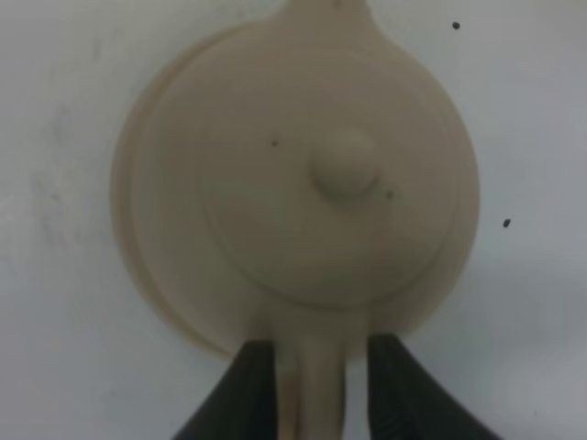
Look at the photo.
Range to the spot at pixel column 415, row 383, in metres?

0.09 meters.

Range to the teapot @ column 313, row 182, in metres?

0.15 meters.

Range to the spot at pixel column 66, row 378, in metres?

0.17 meters.

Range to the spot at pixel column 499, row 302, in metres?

0.20 meters.

